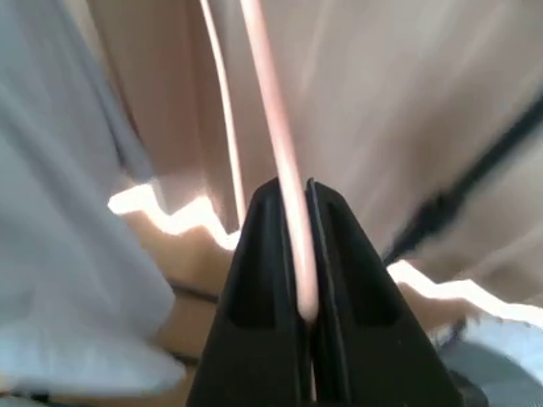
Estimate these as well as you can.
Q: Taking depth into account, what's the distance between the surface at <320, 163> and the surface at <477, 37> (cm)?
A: ~33.2 centimetres
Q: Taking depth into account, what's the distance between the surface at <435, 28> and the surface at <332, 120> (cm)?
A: ~20.6 centimetres
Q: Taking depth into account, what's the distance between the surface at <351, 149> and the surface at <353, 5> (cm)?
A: ~27.0 centimetres
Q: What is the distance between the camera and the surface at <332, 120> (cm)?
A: Depth: 64.6 centimetres.
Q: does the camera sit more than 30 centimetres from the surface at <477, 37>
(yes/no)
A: Yes.
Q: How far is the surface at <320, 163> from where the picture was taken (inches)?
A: It's 29.7 inches away.
